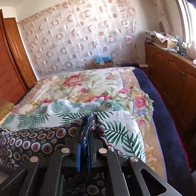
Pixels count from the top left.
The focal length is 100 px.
Compared to the spot at pixel <23, 84>, how much farther from the lens is the spot at pixel <58, 31>?
0.35 m.
Okay, how far behind the spot at pixel <66, 21> does the spot at pixel <50, 43> sit?
0.21 m.
How much larger is the depth of the spot at pixel <9, 44> than that of the spot at pixel <94, 147>?
0.71 m.
How far apart are the spot at pixel <58, 31> and the spot at pixel <9, 44> in real space, point to point?
0.91 m.
Determine the distance from the spot at pixel <66, 21> to the spot at pixel <94, 147>.
1.94 m.
What's the depth of the spot at pixel <152, 77> in this frame?
1.63 m.
Estimate the real-world distance between the spot at pixel <50, 43> and the spot at pixel <152, 77>.
1.92 m.
